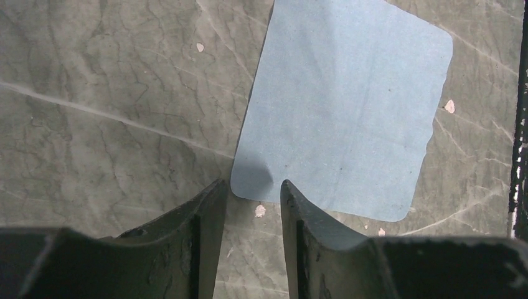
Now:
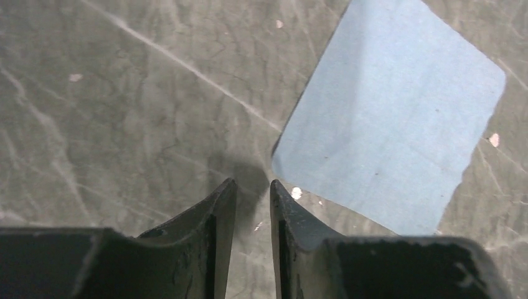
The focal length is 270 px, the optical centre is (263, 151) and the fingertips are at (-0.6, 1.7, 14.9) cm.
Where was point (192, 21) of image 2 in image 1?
[104, 68]
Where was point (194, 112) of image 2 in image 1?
[133, 161]
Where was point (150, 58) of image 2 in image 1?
[70, 119]
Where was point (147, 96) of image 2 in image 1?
[79, 158]
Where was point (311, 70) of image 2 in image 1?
[246, 86]
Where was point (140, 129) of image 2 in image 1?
[81, 193]
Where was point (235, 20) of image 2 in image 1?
[151, 56]
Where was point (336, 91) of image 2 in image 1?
[281, 98]
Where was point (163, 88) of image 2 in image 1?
[93, 146]
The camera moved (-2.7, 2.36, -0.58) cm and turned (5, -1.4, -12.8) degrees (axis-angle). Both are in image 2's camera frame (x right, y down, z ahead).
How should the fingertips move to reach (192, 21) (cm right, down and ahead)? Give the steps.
Match in image 1: (104, 68)
Lens distortion: small
With the camera's turn undone = (104, 68) rotated by (-5, 1.4, 12.8) degrees = (136, 63)
Parallax in x = 136 - 192 = -56 px
Pixels from centre = 136 - 263 = -127 px
Depth = (focal length * move right - pixels from centre * move ahead) / parallax = (270 * (-2.7) - (-127) * (-0.58)) / (-56) = (-729 - 73.66) / (-56) = -802.66 / (-56) = 14.3 cm
Right of the camera = (x - centre x) * depth / focal length = (192 - 263) * 14.3 / 270 = -3.8 cm
Down from the camera = (y - centre y) * depth / focal length = (21 - 151) * 14.3 / 270 = -6.9 cm
Offset = (right, down, depth) - fingertips = (-3.8, -6.9, 14.3) - (-0.6, 1.7, 14.9) = (-3.2, -8.6, -0.6) cm
Would the fingertips close on that exact spot? no
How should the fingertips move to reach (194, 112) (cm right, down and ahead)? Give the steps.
Match in image 1: (133, 161)
Lens distortion: small
With the camera's turn undone = (133, 161) rotated by (-5, 1.4, 12.8) degrees = (139, 156)
Parallax in x = 139 - 194 = -55 px
Pixels from centre = 139 - 263 = -124 px
Depth = (focal length * move right - pixels from centre * move ahead) / parallax = (270 * (-2.7) - (-124) * (-0.58)) / (-55) = (-729 - 71.92) / (-55) = -800.92 / (-55) = 14.6 cm
Right of the camera = (x - centre x) * depth / focal length = (194 - 263) * 14.6 / 270 = -3.7 cm
Down from the camera = (y - centre y) * depth / focal length = (112 - 151) * 14.6 / 270 = -2.1 cm
Offset = (right, down, depth) - fingertips = (-3.7, -2.1, 14.6) - (-0.6, 1.7, 14.9) = (-3.1, -3.8, -0.3) cm
Would the fingertips close on that exact spot? no
